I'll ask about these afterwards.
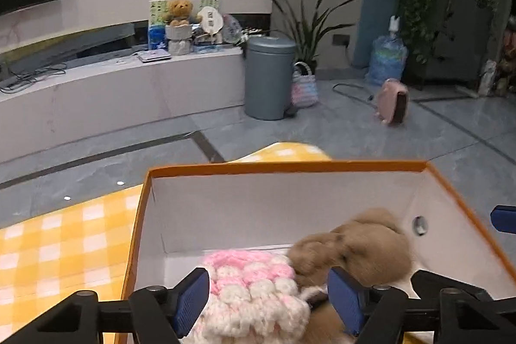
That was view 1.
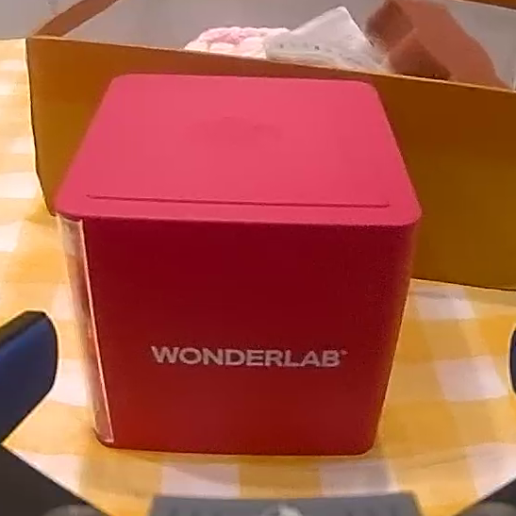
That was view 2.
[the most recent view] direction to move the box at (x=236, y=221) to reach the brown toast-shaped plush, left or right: right
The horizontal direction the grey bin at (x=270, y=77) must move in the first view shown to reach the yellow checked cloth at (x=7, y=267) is left.
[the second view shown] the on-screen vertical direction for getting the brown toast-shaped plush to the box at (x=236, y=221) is down
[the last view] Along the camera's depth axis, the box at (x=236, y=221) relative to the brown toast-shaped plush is closer.
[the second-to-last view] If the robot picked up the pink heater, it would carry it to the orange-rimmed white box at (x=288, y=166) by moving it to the left in the frame.
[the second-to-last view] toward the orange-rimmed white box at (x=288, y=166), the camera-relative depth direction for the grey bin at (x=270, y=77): closer
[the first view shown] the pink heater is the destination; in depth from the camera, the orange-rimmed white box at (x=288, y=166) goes farther
